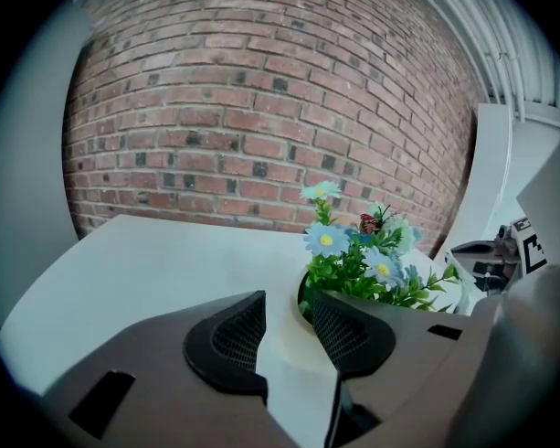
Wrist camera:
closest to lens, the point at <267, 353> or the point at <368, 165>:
point at <267, 353>
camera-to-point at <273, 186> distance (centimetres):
38.6
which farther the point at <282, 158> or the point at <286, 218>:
point at <286, 218>
